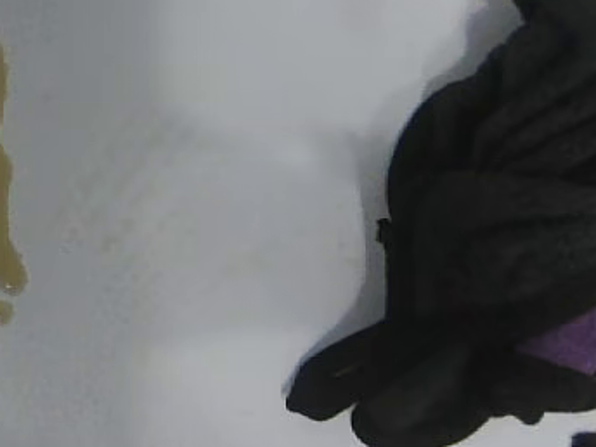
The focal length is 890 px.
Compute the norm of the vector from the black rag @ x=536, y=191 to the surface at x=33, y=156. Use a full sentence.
The estimated distance from the surface at x=33, y=156 to the black rag @ x=536, y=191 is 15.1 cm.
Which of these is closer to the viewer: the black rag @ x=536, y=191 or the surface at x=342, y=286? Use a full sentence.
Of the black rag @ x=536, y=191 and the surface at x=342, y=286, the one in front from the camera's view is the black rag @ x=536, y=191.
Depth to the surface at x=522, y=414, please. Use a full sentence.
From where the picture was taken, the surface at x=522, y=414 is about 21.1 cm away.
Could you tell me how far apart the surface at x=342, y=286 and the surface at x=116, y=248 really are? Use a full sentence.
A string stretched from the surface at x=342, y=286 to the surface at x=116, y=248 would measure 7.0 cm.
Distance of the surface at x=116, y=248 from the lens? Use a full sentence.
The camera sees the surface at x=116, y=248 at a depth of 26.6 cm.
